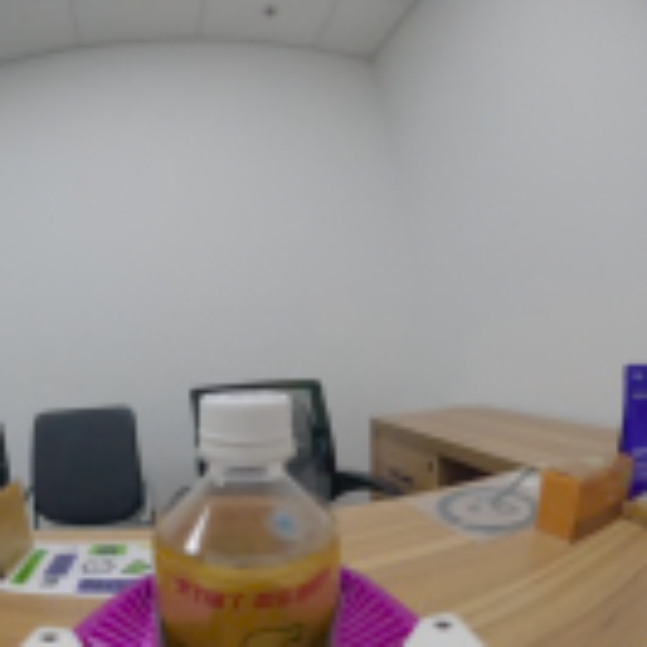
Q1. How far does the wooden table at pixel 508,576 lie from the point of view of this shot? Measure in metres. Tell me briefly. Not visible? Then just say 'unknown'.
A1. Close to 0.34 m.

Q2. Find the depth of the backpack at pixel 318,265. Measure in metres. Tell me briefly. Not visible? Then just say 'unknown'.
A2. unknown

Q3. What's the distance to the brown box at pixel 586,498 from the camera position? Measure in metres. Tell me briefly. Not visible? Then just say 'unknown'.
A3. About 0.39 m.

